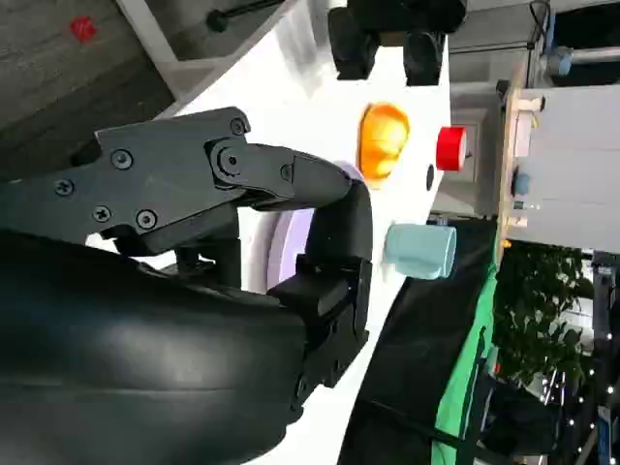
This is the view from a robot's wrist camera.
**Question:** How much distance separates the camera from the mug at [421, 249]? Roughly is fine. Reply in plain English.
**Answer:** The camera is 2 ft from the mug at [421, 249].

**Question:** Estimate the camera's range to the spot at pixel [527, 403]. Roughly is fine. Reply in plain English.
**Answer:** It's 10 ft away.

**Question:** what is distance of the spot at pixel [503, 394] to the camera
Roughly is fine. Reply in plain English.
**Answer:** 11 ft or so.

**Question:** What's the depth of the spot at pixel [506, 56] in this frame? Roughly is fine. Reply in plain English.
**Answer:** Depth: 7 ft.

**Question:** Determine whether the spot at pixel [531, 448] is positioned farther from the camera than the spot at pixel [5, 79]. (Y/N)
**Answer:** Y.

**Question:** What depth would a depth sensor at the camera report for the spot at pixel [411, 57]? Roughly is fine. Reply in plain English.
**Answer:** Estimated at 1 ft.

**Question:** I'd like the distance from the camera to the spot at pixel [596, 35]. Roughly is fine. Reply in plain English.
**Answer:** Its depth is about 8 ft.

